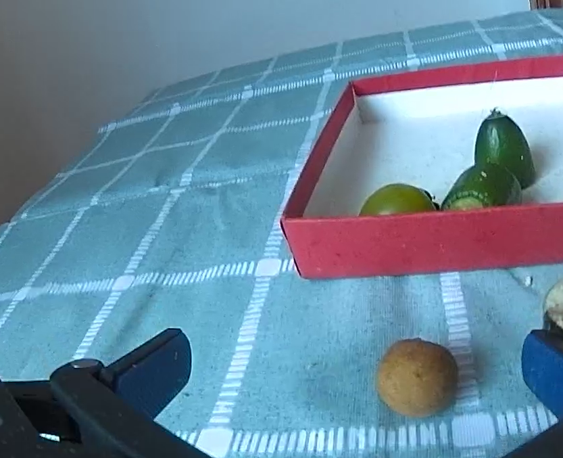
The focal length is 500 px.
Question: distance from camera to pixel 192,185? Answer in a sentence.
Answer: Its depth is about 36.8 cm.

Question: distance from camera to pixel 344,253? Answer in a sentence.
Answer: Its depth is about 21.4 cm.

Question: distance from camera to pixel 561,45? Answer in a sentence.
Answer: Its depth is about 43.0 cm.

Question: distance from camera to pixel 546,86? Answer in a sentence.
Answer: Its depth is about 31.0 cm.

Question: distance from camera to pixel 64,284? Answer in a sentence.
Answer: Its depth is about 29.8 cm.

Question: distance from camera to pixel 85,61? Answer in a sentence.
Answer: Its depth is about 82.4 cm.

Question: Report the depth value at pixel 477,191. Tell me briefly.
Answer: 19.5 cm from the camera.

Question: how far is pixel 477,191 from pixel 85,61 in real life
Answer in a sentence.
Answer: I'd say 81.6 cm.

